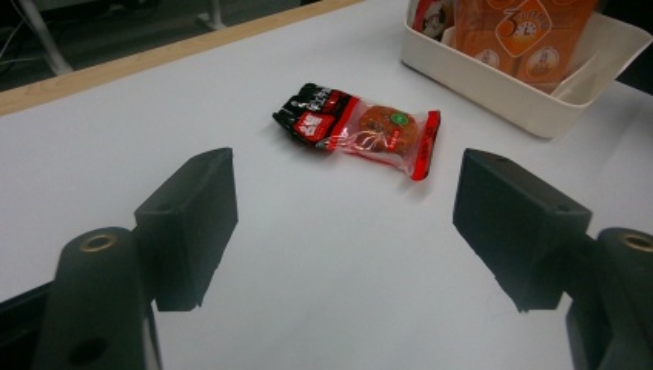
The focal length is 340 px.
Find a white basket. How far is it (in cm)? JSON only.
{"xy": [613, 42], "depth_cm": 37.6}
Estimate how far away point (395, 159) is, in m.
0.30
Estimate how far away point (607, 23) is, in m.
0.37
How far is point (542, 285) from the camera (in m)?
0.08
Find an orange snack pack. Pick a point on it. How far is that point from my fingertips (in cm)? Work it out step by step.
Where the fingertips would meet: pixel (341, 170), depth ≈ 10.8 cm
Orange snack pack: pixel (518, 34), depth ≈ 37.5 cm
Ahead = object depth - fingertip depth = 37.5 - 10.8 = 26.7 cm
Right of the fingertips ≈ 21.2 cm
Down from the fingertips ≈ -16.6 cm
Straight-line distance = √(ahead² + right² + down²) = √(26.7² + 21.2² + (-16.6)²) = 37.9 cm
